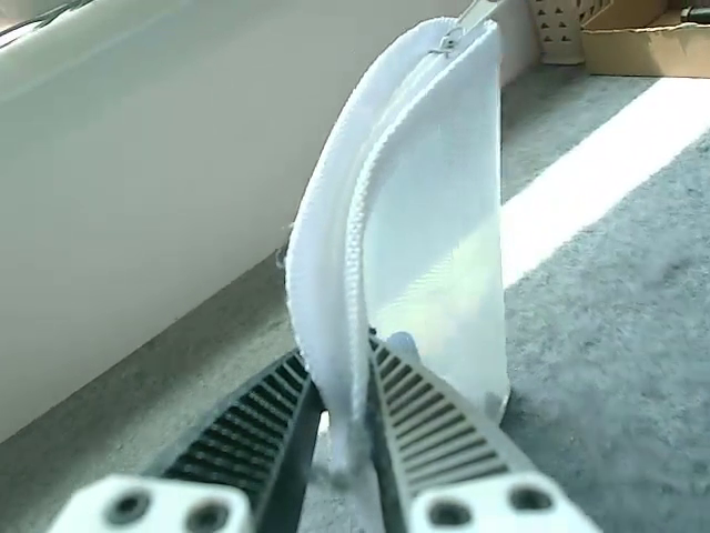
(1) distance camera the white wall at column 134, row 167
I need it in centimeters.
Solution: That's 43.6 centimeters.
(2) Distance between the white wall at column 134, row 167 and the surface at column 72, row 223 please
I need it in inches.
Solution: ~2.8 inches
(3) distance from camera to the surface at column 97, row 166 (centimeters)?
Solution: 42.3 centimeters, roughly.
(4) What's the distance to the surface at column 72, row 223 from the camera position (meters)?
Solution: Approximately 0.433 meters.
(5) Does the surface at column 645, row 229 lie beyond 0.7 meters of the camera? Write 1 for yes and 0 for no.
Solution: 0
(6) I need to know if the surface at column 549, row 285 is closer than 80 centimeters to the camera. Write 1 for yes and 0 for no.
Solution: 1
